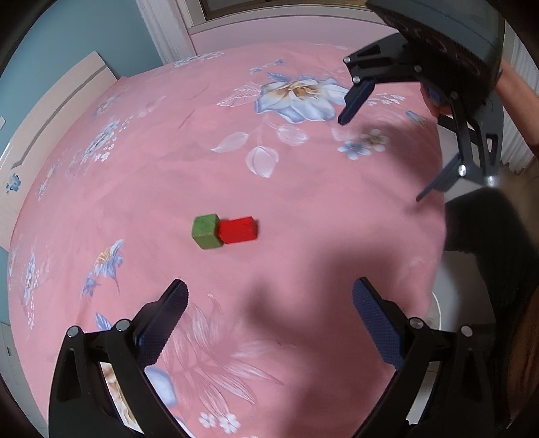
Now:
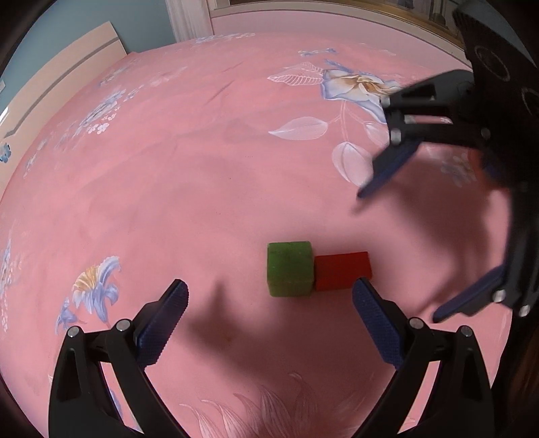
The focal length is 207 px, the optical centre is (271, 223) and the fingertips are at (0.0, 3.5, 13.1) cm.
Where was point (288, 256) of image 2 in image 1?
[203, 223]
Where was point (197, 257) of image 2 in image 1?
[166, 233]
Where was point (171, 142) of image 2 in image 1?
[153, 164]
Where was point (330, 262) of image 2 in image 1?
[229, 225]
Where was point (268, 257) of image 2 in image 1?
[194, 224]
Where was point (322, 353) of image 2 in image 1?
[226, 281]
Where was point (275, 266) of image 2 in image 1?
[196, 229]
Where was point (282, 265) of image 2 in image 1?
[199, 228]
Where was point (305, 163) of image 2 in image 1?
[228, 167]
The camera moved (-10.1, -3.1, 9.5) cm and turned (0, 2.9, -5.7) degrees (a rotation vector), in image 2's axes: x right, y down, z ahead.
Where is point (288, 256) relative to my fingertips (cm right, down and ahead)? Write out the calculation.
In image 1: (203, 223)
Lens distortion: small
With the camera's turn undone = (203, 223) rotated by (0, -2.9, 5.7) degrees = (192, 216)
Disparity in x = 192 - 288 = -96 px
Pixels from centre = 192 - 271 = -79 px
Depth = (focal length * move right - pixels from centre * move ahead) / disparity = (207 * (-10.1) - (-79) * 9.5) / (-96) = (-2090.7 - (-750.5)) / (-96) = -1340.2 / (-96) = 14.0 cm
Right of the camera = (x - centre x) * depth / focal length = (288 - 271) * 14.0 / 207 = 1.1 cm
Down from the camera = (y - centre y) * depth / focal length = (256 - 223) * 14.0 / 207 = 2.2 cm
Offset = (right, down, depth) - fingertips = (1.1, 2.2, 14.0) - (0.0, 3.5, 13.1) = (1.1, -1.3, 0.9) cm
Between the fingers? maybe
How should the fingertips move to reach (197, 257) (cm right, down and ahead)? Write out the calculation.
In image 1: (166, 233)
Lens distortion: too large to triangulate
Estimated depth ≈ 15.7 cm
Right of the camera ≈ -6.0 cm
Down from the camera ≈ 2.7 cm
Offset = (right, down, depth) - fingertips = (-6.0, 2.7, 15.7) - (0.0, 3.5, 13.1) = (-6.0, -0.8, 2.6) cm
Between the fingers? no
